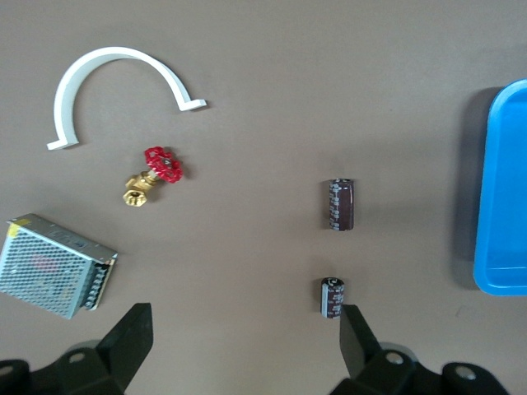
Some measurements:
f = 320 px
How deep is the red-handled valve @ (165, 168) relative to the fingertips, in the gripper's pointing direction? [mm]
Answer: approx. 215 mm
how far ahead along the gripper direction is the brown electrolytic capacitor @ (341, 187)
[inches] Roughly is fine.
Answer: approx. 9 in
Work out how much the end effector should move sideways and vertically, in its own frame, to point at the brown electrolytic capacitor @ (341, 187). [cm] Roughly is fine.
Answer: 10 cm to the right, 6 cm up
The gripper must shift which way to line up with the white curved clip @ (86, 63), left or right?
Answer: left
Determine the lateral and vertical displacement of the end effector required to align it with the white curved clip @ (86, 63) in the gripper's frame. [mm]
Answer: 201 mm to the left, 205 mm up
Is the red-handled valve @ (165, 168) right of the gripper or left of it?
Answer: left
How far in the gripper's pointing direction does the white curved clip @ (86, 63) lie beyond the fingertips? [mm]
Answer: approx. 226 mm
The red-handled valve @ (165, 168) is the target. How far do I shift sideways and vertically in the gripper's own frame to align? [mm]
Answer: 107 mm to the left, 82 mm up
